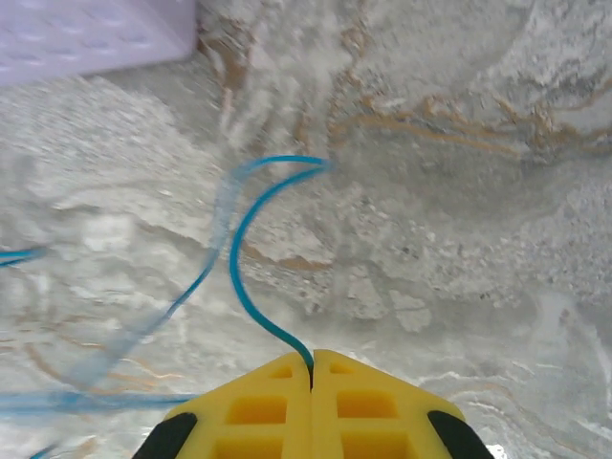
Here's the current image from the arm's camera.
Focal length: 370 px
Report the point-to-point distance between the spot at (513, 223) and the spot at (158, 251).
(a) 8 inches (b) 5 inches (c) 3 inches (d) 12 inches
b
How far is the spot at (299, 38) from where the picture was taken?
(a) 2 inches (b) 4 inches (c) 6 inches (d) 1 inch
c
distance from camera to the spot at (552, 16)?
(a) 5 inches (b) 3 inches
a
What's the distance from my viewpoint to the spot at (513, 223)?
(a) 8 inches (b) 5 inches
b
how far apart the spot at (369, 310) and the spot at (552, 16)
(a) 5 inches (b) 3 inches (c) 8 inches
a
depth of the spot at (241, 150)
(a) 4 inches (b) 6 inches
b
